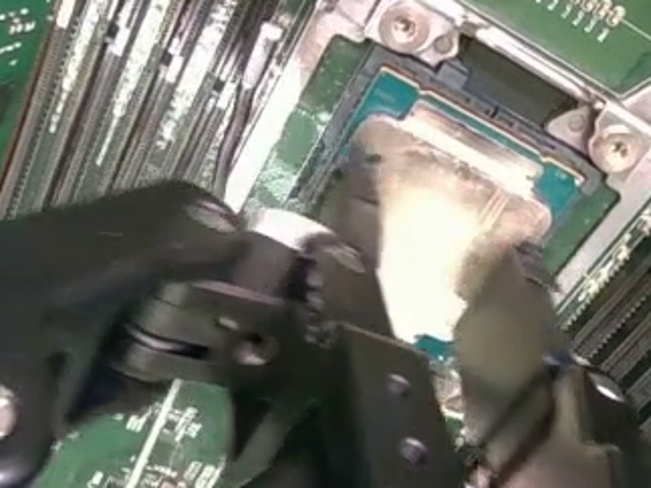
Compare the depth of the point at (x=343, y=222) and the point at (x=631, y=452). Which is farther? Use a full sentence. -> Comparing the point at (x=631, y=452) and the point at (x=343, y=222), the more distant object is the point at (x=343, y=222).
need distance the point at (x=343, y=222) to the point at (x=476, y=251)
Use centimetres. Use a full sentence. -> Going straight from the point at (x=343, y=222) to the point at (x=476, y=251) covers 3.2 cm.
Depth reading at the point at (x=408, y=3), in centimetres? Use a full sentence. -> From the lens, the point at (x=408, y=3) is about 13.8 cm away.
